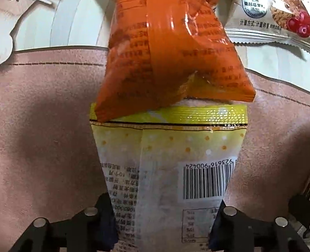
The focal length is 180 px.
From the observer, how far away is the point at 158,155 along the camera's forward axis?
0.070 m

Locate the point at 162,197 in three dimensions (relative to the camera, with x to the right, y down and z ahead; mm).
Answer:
(3, 30, 70)

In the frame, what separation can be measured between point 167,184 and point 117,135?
0.029 m

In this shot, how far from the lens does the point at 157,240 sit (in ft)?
0.234

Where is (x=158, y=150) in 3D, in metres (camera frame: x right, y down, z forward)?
(0.002, 0.010, 0.070)

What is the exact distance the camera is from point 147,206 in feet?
0.234

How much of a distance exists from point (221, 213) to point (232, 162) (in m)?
0.026

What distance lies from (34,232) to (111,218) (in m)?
0.038

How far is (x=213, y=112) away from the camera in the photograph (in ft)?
0.220

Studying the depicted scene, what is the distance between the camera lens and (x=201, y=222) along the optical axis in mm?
68

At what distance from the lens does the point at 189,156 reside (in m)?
0.069

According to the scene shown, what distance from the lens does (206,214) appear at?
68 millimetres

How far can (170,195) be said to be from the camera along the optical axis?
0.070 m

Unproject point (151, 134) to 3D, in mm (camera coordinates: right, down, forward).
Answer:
(-2, 3, 70)

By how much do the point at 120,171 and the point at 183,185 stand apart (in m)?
0.027

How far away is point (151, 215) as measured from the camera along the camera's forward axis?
0.233 ft

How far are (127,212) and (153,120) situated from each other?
1.69 inches
